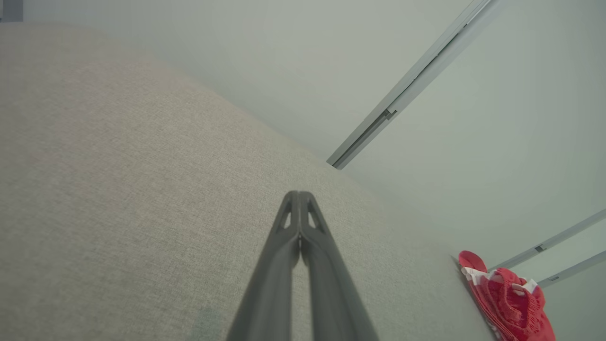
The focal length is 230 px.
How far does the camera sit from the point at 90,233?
0.483 feet

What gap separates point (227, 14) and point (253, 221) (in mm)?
445

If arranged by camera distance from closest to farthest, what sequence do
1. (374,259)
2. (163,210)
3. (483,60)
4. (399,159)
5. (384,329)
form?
(163,210) < (384,329) < (374,259) < (483,60) < (399,159)

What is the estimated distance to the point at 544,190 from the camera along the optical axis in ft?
2.361

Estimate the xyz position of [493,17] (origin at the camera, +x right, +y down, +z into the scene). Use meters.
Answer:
(0.399, -0.307, 0.463)

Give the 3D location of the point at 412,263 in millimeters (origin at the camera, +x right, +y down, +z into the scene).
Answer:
(176, 157, 368)

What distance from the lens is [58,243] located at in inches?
5.27

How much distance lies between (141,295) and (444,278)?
46.0 cm

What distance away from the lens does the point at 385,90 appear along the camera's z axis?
0.557 metres

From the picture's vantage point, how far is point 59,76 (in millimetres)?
221

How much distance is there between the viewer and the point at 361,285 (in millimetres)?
262

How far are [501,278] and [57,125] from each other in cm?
65.8

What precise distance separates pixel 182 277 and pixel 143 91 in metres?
0.237

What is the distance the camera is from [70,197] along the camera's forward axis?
0.154 meters

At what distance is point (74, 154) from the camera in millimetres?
176

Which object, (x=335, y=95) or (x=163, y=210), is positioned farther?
(x=335, y=95)

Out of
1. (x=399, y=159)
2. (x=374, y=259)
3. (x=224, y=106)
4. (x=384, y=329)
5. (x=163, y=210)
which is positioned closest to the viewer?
(x=163, y=210)

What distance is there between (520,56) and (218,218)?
0.703 meters

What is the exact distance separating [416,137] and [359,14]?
0.337 m

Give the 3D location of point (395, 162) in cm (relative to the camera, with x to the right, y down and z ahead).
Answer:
(26.6, -0.7, 66.4)

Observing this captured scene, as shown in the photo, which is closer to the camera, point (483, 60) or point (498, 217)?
point (483, 60)

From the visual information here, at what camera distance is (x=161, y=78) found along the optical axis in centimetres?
33.2

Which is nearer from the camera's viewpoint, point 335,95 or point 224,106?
point 224,106
